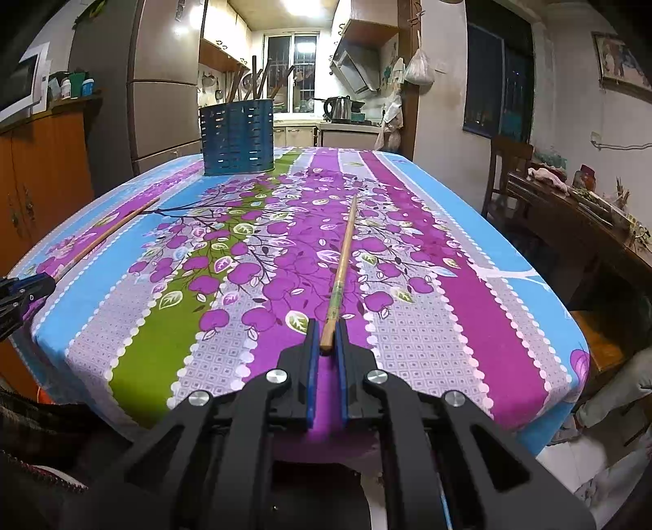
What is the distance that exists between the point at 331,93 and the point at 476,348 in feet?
12.338

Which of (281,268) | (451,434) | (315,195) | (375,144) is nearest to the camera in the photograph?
(451,434)

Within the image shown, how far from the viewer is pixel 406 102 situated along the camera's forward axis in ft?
4.195

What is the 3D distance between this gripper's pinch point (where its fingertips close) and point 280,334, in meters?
0.027

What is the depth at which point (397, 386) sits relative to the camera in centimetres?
7.0

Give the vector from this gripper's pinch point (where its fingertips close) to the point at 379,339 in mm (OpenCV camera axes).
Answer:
(27, 2, 2)

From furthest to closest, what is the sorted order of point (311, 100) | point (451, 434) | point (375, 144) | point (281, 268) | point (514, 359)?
point (311, 100) → point (375, 144) → point (281, 268) → point (514, 359) → point (451, 434)

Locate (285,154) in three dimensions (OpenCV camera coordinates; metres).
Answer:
(-0.112, -0.304, 0.603)

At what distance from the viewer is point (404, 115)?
4.360 ft

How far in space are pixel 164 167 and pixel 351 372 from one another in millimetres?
783

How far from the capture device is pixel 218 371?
0.357 ft

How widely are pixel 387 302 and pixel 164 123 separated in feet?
4.115

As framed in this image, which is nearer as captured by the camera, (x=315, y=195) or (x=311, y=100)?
(x=315, y=195)

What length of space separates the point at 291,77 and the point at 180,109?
2753 millimetres

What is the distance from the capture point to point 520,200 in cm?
78.7

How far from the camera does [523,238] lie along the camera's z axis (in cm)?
134.7

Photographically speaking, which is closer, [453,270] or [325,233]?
[453,270]

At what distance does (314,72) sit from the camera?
9.228 ft

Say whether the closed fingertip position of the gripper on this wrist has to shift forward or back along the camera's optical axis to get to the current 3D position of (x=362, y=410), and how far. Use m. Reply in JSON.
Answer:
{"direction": "back", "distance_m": 0.064}

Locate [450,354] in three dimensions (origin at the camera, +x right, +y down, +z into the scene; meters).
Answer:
(0.068, 0.047, 0.122)

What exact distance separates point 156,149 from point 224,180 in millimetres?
825

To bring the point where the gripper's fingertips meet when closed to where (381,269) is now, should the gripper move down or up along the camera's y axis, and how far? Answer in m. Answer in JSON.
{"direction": "up", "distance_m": 0.037}

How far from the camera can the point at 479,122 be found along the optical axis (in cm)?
132.7

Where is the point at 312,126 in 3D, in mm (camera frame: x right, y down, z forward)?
(-187, -1805, 2776)

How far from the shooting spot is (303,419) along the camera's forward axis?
0.062 m

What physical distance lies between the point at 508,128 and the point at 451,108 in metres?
0.670

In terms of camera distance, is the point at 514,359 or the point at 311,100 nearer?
the point at 514,359
